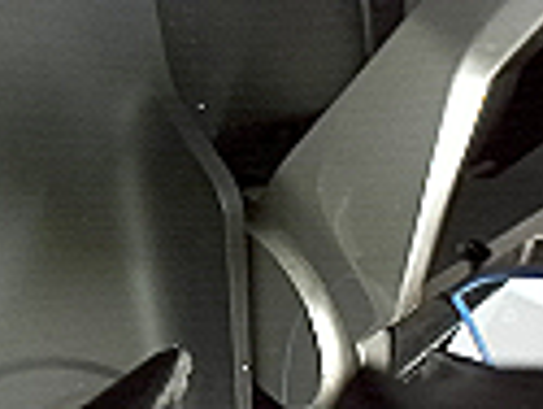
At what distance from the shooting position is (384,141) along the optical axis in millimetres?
138

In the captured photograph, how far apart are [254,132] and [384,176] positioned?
0.417ft

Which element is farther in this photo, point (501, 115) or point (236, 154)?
point (236, 154)

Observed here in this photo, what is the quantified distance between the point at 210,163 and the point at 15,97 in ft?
0.26

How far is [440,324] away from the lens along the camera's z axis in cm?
20.2

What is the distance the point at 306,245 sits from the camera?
6.59 inches

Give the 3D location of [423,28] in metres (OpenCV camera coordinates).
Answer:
(0.046, -0.054, 0.125)

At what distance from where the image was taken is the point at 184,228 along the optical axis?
0.581ft

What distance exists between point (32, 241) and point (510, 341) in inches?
36.02

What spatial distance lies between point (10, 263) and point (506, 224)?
0.18 metres

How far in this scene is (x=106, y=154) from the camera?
0.17 meters

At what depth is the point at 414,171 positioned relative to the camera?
13.3 cm

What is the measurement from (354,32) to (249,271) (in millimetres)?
198

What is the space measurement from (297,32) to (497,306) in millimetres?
820

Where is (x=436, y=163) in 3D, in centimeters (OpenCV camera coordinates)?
(5.2, -1.3, 12.9)

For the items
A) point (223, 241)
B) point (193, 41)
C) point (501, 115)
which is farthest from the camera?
point (193, 41)

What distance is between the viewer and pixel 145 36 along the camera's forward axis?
6.66 inches

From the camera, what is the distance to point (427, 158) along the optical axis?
0.426 feet

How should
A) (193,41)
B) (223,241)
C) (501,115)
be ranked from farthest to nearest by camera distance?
(193,41) > (223,241) > (501,115)

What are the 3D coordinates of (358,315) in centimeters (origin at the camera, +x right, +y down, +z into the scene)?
(3.4, 4.4, 15.7)

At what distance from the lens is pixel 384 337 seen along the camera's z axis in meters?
0.17

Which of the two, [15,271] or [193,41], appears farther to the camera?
[193,41]
